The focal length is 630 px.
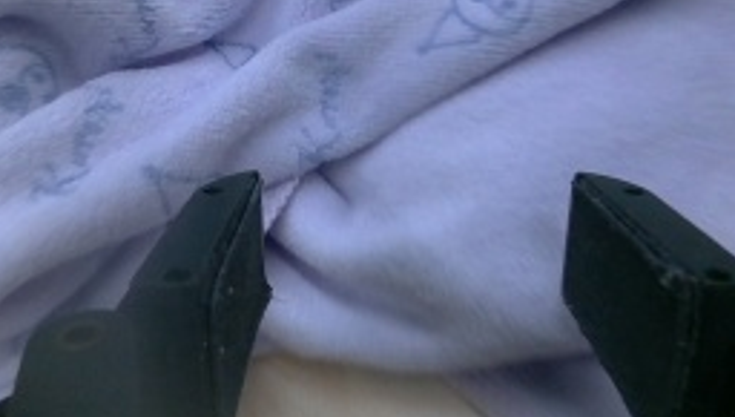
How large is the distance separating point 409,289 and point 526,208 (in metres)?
0.026

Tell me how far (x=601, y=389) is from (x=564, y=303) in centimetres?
1.8

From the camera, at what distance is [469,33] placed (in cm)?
13.2

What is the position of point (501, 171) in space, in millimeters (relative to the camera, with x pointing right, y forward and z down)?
(25, 118, -7)

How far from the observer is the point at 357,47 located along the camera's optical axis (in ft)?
0.458

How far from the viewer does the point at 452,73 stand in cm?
13.2

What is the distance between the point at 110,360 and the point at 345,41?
95 millimetres

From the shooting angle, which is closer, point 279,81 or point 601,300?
point 601,300

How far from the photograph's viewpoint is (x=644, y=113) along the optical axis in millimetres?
121

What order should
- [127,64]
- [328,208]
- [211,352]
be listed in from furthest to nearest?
1. [127,64]
2. [328,208]
3. [211,352]

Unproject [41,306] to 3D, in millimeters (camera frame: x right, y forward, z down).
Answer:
(-71, 135, 21)

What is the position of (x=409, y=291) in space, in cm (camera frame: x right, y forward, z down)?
(0.7, 11.3, 1.5)

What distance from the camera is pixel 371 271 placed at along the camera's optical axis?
0.118 m

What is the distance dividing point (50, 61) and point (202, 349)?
0.125 metres

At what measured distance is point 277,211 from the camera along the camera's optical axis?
143 millimetres

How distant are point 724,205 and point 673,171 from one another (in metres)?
0.011

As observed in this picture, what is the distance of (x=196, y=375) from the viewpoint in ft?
0.239

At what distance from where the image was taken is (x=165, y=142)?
13.9 cm

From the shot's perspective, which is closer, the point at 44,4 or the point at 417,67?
the point at 417,67

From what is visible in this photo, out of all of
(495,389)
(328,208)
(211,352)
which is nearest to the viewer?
(211,352)

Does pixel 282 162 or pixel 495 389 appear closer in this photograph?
pixel 495 389

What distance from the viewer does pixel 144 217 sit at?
0.134m
